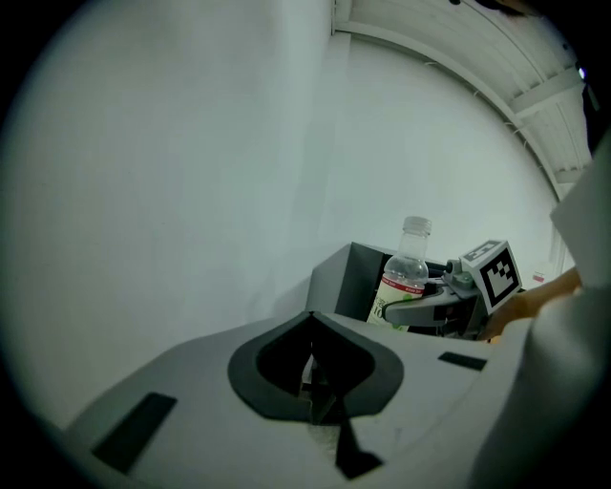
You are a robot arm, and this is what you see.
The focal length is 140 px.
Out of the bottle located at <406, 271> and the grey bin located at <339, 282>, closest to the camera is the bottle.
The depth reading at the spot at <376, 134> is 65.4 cm.
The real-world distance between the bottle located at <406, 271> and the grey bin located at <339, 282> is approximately 60.6 cm.
